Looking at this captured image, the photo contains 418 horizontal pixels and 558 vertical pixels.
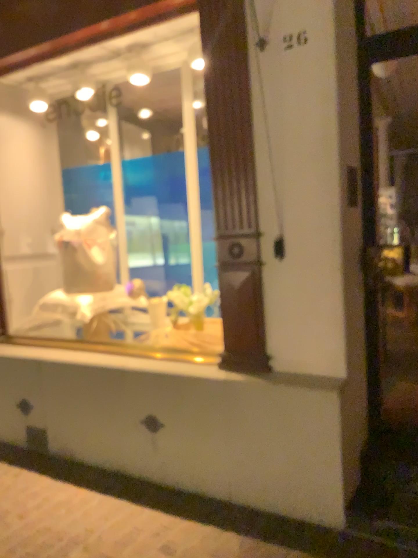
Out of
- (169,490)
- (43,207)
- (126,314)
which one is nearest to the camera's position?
(169,490)

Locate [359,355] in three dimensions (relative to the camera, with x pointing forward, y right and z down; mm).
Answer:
(2645, 844, 460)

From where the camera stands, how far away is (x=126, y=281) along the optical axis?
404 cm

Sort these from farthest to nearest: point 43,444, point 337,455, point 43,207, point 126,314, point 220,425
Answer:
point 43,207, point 126,314, point 43,444, point 220,425, point 337,455

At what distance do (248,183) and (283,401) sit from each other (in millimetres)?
1115

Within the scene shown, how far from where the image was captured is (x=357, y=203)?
8.41ft

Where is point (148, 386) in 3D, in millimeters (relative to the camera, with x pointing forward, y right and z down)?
(2754, -349, 656)

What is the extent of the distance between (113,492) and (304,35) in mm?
2654

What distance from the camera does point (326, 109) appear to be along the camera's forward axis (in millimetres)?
2215

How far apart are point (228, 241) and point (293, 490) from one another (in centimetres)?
130

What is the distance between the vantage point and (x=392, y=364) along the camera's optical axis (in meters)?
4.02

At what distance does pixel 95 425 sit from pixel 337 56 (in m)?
2.53

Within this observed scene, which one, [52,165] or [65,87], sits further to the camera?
[52,165]

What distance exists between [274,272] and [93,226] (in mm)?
1772

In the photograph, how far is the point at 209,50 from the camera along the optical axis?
2479 mm

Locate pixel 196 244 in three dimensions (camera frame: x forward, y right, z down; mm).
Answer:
(3645, -93, -221)

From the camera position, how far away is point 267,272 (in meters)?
2.47

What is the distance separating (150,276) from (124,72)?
5.18ft

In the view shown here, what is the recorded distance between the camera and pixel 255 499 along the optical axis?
2467 millimetres

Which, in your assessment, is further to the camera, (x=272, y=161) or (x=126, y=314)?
(x=126, y=314)

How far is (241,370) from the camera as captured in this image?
2564 mm

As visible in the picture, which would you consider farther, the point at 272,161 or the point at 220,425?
the point at 220,425

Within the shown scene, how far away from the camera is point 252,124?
2.41 meters
